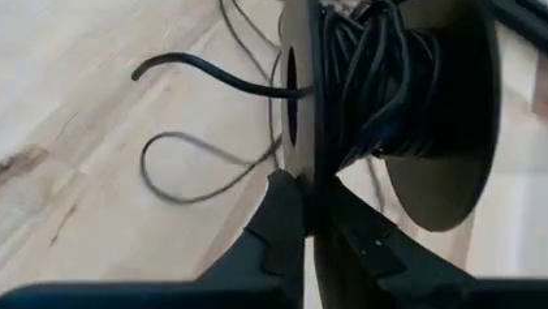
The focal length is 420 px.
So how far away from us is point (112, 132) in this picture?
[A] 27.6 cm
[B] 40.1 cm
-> A
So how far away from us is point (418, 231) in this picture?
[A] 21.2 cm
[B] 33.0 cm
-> B
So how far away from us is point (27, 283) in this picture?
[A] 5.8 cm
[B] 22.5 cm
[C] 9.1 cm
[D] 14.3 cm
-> B
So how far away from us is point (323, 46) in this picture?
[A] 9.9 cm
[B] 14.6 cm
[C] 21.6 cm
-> A
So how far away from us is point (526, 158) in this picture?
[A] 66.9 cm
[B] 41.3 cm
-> B
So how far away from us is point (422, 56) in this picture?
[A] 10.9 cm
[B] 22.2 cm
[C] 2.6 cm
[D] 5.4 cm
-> A
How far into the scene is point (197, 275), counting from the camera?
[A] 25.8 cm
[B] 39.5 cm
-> A
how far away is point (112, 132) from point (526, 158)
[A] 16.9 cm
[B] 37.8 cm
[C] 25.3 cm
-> B
